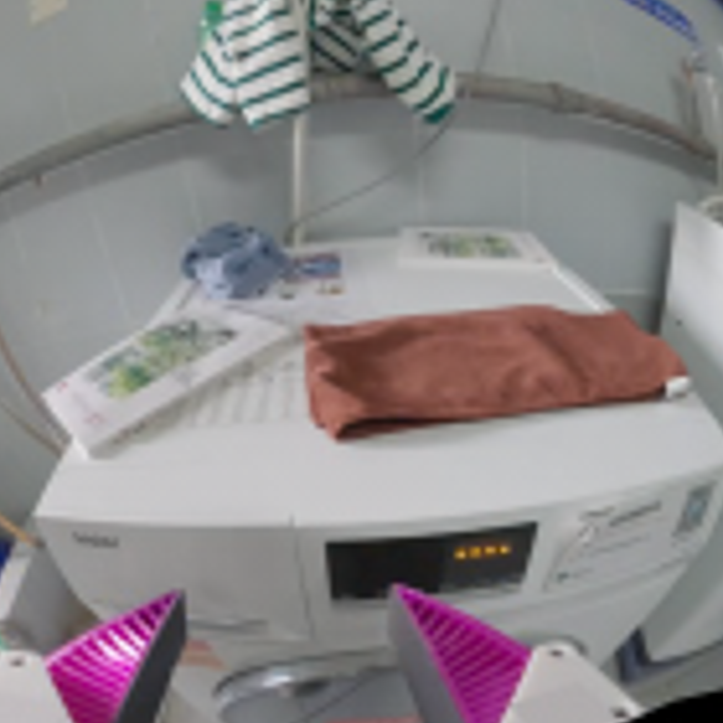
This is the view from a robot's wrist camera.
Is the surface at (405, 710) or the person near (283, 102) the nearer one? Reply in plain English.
I can't spot any person.
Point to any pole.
(302, 173)
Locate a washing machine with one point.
(420, 560)
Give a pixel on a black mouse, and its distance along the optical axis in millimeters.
There isn't a black mouse in this view.
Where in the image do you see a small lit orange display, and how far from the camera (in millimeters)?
(482, 555), 273 mm
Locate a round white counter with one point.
I'd need a view that shows the round white counter, and this one doesn't.
